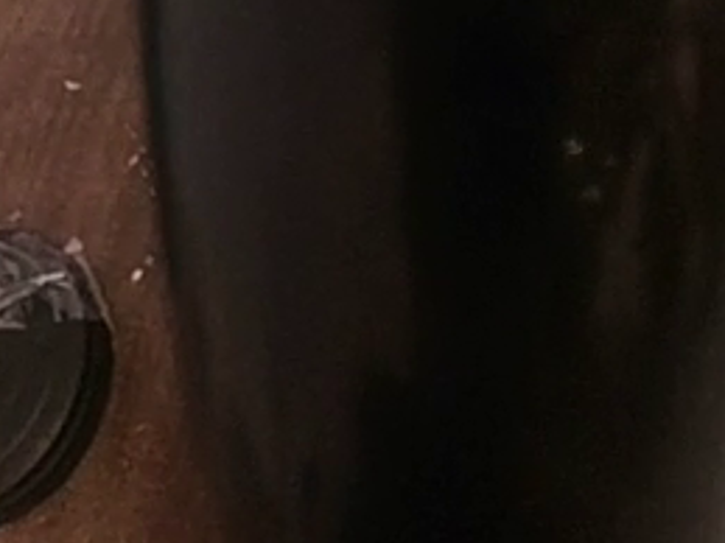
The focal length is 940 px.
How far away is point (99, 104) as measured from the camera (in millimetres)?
365

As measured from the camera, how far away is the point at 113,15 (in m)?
0.39

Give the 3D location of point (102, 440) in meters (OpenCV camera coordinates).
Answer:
(-0.085, 0.055, 0.298)

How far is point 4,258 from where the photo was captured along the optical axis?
12.49 inches

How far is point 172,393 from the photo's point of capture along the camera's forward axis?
11.79 inches

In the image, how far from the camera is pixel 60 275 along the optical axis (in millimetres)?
312

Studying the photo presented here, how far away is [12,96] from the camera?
381 millimetres

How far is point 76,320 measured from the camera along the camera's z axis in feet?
0.99

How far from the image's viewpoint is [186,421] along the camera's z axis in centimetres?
28.9

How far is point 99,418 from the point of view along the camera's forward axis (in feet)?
0.99
